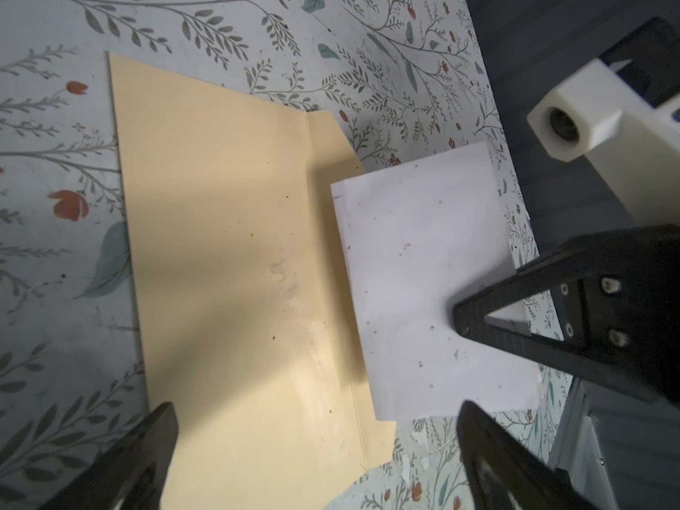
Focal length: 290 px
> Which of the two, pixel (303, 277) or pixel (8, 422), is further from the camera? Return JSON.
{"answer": "pixel (303, 277)"}
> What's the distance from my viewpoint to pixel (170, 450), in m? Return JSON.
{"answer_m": 0.09}
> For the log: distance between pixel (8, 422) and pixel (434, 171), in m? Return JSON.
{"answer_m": 0.20}
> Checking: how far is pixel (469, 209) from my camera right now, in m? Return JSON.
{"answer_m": 0.16}
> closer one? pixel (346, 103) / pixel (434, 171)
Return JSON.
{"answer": "pixel (434, 171)"}
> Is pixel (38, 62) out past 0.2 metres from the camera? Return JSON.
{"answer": false}
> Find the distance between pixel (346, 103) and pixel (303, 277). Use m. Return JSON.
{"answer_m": 0.14}
